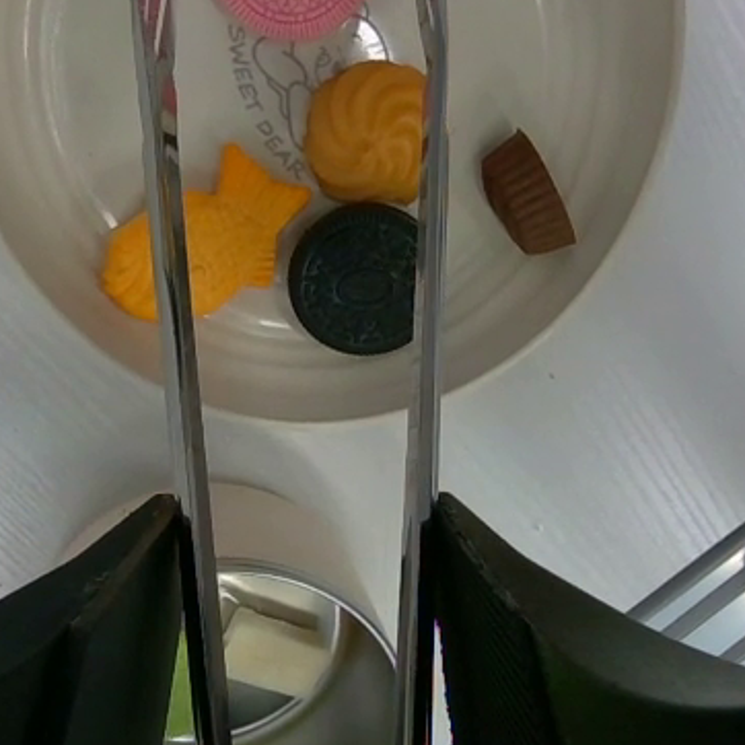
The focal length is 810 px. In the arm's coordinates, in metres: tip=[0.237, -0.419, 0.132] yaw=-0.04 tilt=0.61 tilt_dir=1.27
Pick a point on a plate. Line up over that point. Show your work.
Plate: pixel (566, 23)
Where the gripper would land: (246, 379)
Gap right in the picture ≈ 0.099 m
Gap up in the picture ≈ 0.103 m
Picture right, in the arm's axes = (cos(yaw), sin(yaw)) = (cos(-0.04), sin(-0.04)) = (0.999, -0.040)
Picture up, in the arm's axes = (-sin(yaw), cos(yaw)) = (0.040, 0.999)
Move = gap right × picture right + gap up × picture up = 0.099 × (0.999, -0.040) + 0.103 × (0.040, 0.999) = (0.103, 0.099) m
Goal = tip + move = (0.237, -0.419) + (0.103, 0.099) = (0.340, -0.320) m
Distance to move = √(0.103² + 0.099²) = 0.143 m
Already lined up (within 0.02 m)? 0.143 ≥ 0.02, so no
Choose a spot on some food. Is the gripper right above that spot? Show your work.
Food: pixel (365, 116)
Where the gripper would land: (246, 379)
Gap right in the picture ≈ 0.035 m
Gap up in the picture ≈ 0.076 m
Picture right, in the arm's axes = (cos(yaw), sin(yaw)) = (cos(-0.04), sin(-0.04)) = (0.999, -0.040)
Picture up, in the arm's axes = (-sin(yaw), cos(yaw)) = (0.040, 0.999)
Move = gap right × picture right + gap up × picture up = 0.035 × (0.999, -0.040) + 0.076 × (0.040, 0.999) = (0.038, 0.075) m
Goal = tip + move = (0.237, -0.419) + (0.038, 0.075) = (0.275, -0.344) m
Distance to move = √(0.038² + 0.075²) = 0.084 m
Lined up (within 0.02 m)? 0.084 ≥ 0.02, so no
